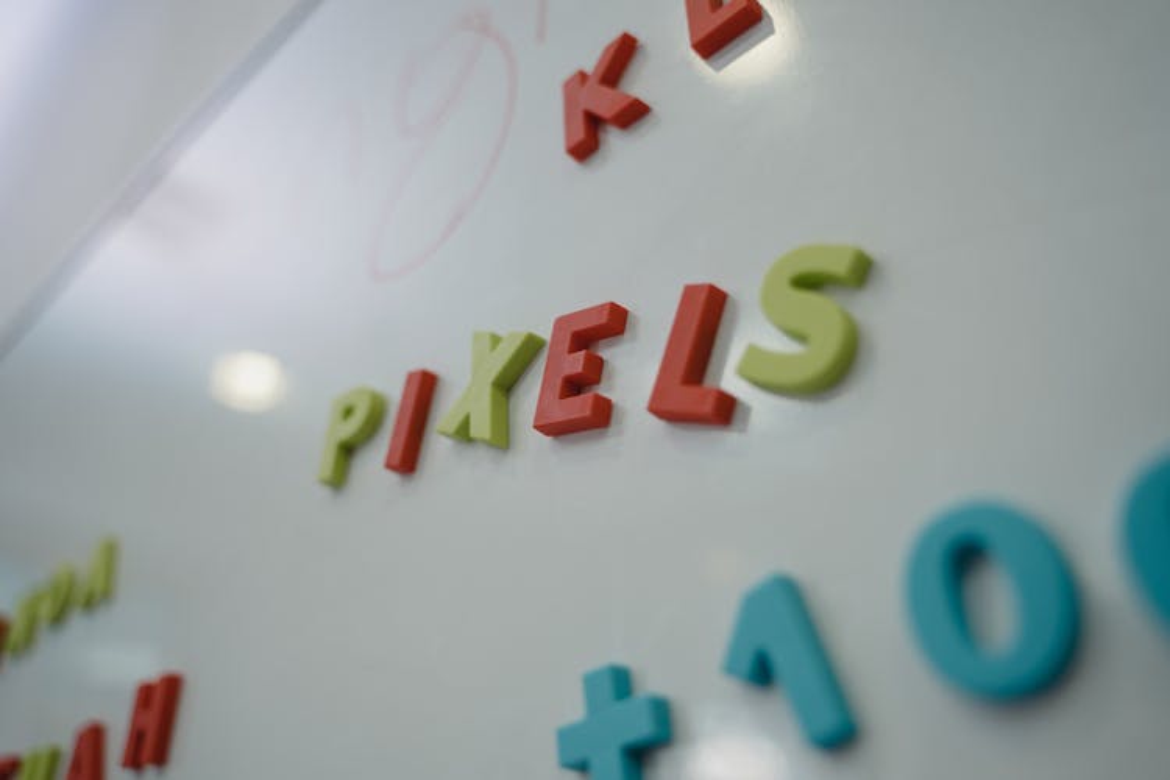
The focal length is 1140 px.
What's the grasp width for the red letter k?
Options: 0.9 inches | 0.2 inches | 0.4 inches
0.9 inches
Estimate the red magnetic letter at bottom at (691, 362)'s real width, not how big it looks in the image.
0.7 inches
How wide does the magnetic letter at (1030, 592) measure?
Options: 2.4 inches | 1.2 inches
1.2 inches
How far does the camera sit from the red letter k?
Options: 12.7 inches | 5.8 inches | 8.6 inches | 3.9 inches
12.7 inches
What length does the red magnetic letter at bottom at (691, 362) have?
1.3 inches
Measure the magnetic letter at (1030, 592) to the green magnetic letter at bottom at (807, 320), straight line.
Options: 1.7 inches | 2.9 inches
2.9 inches
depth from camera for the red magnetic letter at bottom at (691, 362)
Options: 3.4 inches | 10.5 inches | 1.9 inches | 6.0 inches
10.5 inches
